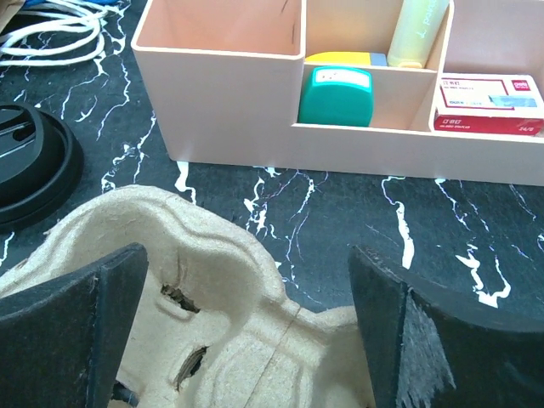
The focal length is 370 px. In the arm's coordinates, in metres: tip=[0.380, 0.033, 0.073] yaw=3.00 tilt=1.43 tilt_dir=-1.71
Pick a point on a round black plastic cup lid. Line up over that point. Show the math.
Round black plastic cup lid: pixel (2, 161)
Going straight down, the gripper lands at: (244, 251)
Gap right in the image ≈ -0.144 m
Gap up in the image ≈ 0.072 m
Image right, in the arm's axes = (cos(yaw), sin(yaw)) = (cos(3.00), sin(3.00)) = (-0.990, 0.141)
Image up, in the arm's axes = (-sin(yaw), cos(yaw)) = (-0.141, -0.990)
Move = gap right × image right + gap up × image up = -0.144 × (-0.990, 0.141) + 0.072 × (-0.141, -0.990) = (0.132, -0.092) m
New position = tip + move = (0.380, 0.033) + (0.132, -0.092) = (0.512, -0.059) m
Distance to move = √(0.132² + (-0.092)²) = 0.161 m
Lined up to begin with (within 0.02 m)? 0.161 ≥ 0.02, so no
